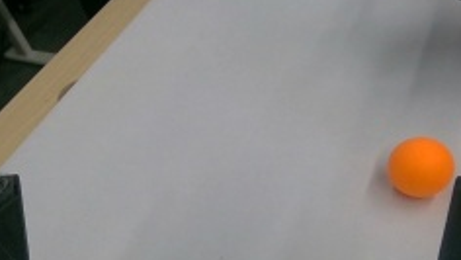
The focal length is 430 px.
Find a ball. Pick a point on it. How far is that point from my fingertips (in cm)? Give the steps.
Where the fingertips would meet: pixel (231, 190), depth: about 11.4 cm
Ball: pixel (422, 167), depth: about 27.1 cm
Forward = object depth - fingertip depth = 27.1 - 11.4 = 15.7 cm
Right of the fingertips: about 13.6 cm
Down from the fingertips: about -0.4 cm
Total distance = sqrt(forward^2 + right^2 + down^2) = sqrt(15.7^2 + 13.6^2 + (-0.4)^2) = 20.8 cm
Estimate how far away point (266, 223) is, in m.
0.307
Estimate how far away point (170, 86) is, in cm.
43.4
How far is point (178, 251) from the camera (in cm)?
30.9
